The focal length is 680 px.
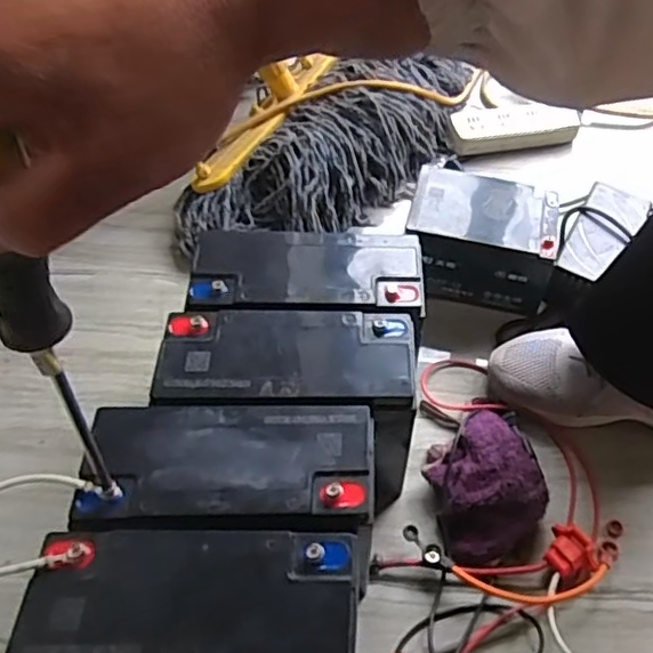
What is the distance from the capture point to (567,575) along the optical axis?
535 mm

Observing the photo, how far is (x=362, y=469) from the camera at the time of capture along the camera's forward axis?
1.432 ft

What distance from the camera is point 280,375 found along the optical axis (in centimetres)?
47.5

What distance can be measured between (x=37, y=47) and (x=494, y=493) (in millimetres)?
468

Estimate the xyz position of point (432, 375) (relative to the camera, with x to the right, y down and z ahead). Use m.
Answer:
(0.107, 0.046, 0.669)

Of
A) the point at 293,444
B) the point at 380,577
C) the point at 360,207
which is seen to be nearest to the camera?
the point at 293,444

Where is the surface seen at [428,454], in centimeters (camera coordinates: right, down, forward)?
(9.5, 11.3, 61.5)

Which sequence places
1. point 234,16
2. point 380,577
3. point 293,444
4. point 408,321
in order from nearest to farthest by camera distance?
point 234,16, point 293,444, point 408,321, point 380,577

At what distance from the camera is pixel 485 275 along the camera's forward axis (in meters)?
0.670

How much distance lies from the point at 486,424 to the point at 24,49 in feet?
1.576

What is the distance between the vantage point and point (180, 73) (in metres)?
0.207

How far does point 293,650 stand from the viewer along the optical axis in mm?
381

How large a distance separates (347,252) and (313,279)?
3.7cm

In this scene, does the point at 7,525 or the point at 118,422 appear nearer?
the point at 118,422

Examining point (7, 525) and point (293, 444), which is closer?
point (293, 444)

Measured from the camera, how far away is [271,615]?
0.391 metres

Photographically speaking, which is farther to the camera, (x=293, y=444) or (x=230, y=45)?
(x=293, y=444)

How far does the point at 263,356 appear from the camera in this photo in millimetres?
484

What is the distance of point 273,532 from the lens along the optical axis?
1.371ft

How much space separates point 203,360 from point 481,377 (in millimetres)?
294

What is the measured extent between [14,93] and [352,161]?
22.68 inches

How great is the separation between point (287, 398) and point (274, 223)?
0.310 m

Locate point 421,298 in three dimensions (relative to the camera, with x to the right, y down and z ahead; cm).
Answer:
(7.5, -2.3, 51.4)
